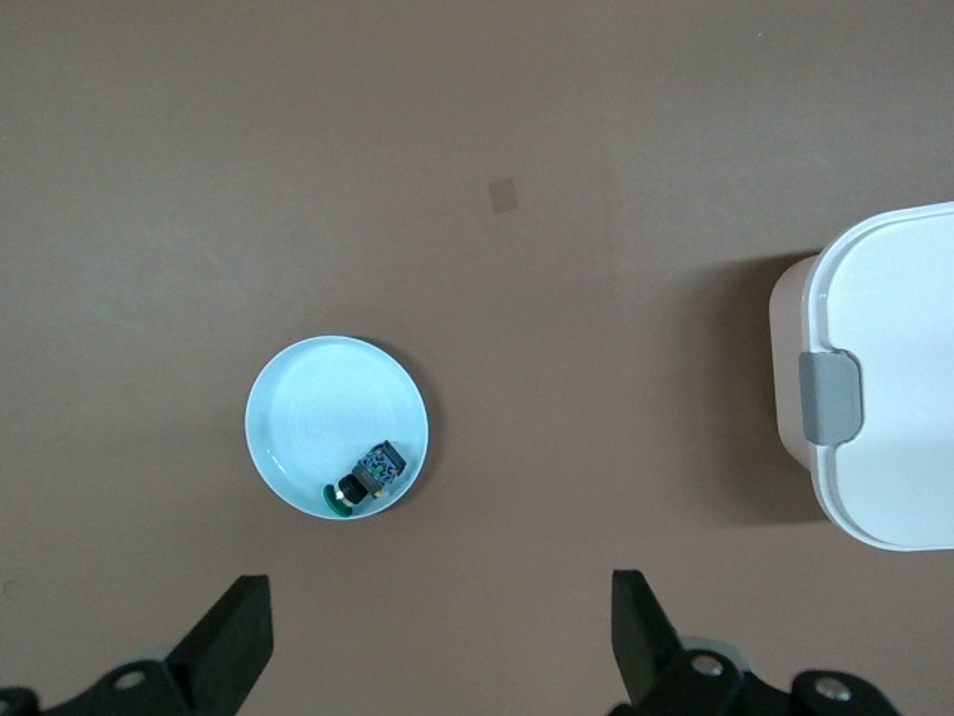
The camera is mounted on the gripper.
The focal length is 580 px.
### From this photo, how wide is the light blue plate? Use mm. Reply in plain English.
It's about 186 mm across.

